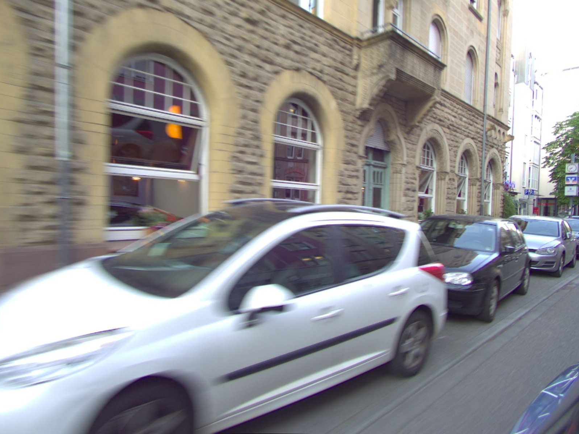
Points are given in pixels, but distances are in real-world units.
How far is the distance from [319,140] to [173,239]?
20.8 ft

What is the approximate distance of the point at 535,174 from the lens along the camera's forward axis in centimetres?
4064

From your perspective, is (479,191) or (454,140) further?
(479,191)

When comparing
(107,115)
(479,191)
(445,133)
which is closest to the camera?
(107,115)

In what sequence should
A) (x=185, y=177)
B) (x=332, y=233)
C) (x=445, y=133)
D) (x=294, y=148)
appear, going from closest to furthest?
(x=332, y=233) < (x=185, y=177) < (x=294, y=148) < (x=445, y=133)

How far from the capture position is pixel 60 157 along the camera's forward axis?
454 cm

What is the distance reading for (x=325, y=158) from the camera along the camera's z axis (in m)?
8.69

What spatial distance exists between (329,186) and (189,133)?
3591mm

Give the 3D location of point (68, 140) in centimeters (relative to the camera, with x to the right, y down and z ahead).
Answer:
(-288, -96, 448)

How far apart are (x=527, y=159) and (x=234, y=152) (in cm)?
4069

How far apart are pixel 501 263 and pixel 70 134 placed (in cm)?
623

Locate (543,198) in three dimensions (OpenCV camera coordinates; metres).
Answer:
(31.36, -2.21, 46.80)

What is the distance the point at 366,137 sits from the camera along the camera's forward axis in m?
9.51

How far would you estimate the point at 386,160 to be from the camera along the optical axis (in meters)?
11.1

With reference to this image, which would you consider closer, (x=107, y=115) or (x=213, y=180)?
(x=107, y=115)

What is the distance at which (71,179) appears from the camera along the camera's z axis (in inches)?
182

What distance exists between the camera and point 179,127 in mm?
6661

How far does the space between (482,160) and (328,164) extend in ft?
34.4

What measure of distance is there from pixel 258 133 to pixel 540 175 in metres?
46.0

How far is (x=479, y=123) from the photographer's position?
15.5 meters

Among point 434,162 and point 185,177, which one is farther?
point 434,162

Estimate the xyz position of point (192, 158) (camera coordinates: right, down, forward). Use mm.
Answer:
(-1879, -1087, 6815)

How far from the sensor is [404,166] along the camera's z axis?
11103 millimetres
